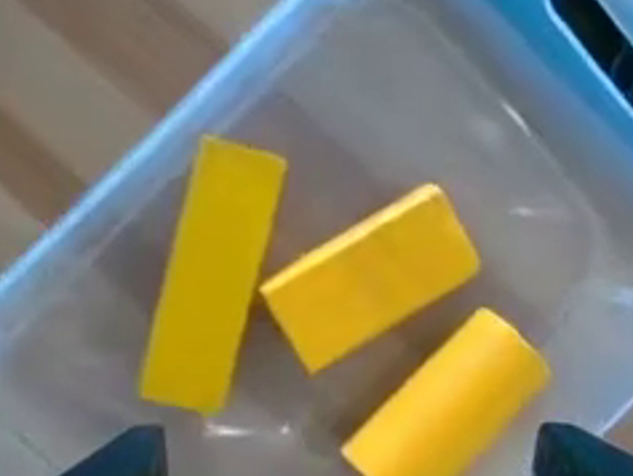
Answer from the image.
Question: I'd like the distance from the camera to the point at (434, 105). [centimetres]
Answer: around 27.3 cm

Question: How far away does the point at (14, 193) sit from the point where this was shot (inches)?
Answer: around 9.9 in

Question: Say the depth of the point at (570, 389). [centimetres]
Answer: around 28.6 cm

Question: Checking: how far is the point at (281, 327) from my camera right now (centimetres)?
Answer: around 25.1 cm

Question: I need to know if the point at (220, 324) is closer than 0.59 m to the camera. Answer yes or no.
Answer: yes

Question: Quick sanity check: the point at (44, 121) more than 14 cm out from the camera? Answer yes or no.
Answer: yes

